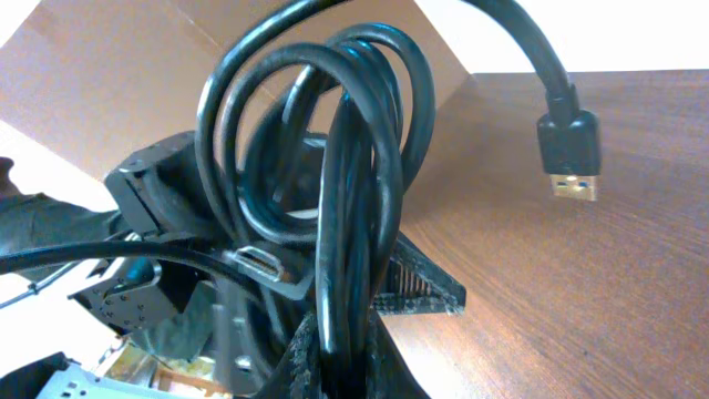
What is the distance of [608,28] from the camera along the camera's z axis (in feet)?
1.760

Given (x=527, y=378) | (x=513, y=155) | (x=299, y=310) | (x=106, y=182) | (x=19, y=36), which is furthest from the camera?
(x=19, y=36)

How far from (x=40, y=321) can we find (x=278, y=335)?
0.816ft

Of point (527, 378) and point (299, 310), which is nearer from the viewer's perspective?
point (299, 310)

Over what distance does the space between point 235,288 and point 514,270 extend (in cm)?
42.7

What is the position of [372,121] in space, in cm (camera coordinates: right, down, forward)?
(0.5, -1.9, 8.9)

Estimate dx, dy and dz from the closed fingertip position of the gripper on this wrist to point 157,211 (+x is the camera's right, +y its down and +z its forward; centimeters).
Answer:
(-12.6, -2.6, 13.8)

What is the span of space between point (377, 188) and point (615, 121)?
589 mm

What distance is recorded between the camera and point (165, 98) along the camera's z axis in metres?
0.819

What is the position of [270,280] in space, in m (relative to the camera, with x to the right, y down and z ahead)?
(-0.034, 0.035, 0.154)

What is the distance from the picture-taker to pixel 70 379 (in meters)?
0.390

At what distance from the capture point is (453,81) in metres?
0.979

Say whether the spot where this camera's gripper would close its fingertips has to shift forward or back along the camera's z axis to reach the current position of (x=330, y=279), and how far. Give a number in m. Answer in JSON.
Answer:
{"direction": "back", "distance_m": 0.018}

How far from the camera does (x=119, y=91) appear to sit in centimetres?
79.2

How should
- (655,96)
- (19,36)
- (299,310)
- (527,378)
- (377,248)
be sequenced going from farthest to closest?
(19,36) → (655,96) → (527,378) → (299,310) → (377,248)

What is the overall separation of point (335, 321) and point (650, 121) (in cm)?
59.3

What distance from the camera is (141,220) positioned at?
0.241 metres

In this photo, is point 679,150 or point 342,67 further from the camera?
point 679,150

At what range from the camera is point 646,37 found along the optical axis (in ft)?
1.646

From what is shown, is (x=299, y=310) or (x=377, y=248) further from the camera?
(x=299, y=310)

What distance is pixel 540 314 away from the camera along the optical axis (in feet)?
1.392

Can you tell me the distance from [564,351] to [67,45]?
40.23 inches

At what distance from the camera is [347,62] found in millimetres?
93

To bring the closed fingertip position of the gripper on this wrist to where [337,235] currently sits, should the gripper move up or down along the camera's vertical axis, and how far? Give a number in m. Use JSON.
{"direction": "up", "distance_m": 0.026}

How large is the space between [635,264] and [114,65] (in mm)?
980

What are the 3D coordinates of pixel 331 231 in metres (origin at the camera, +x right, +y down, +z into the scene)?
(-0.004, 0.007, 0.081)

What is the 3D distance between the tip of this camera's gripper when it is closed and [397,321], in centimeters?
52.4
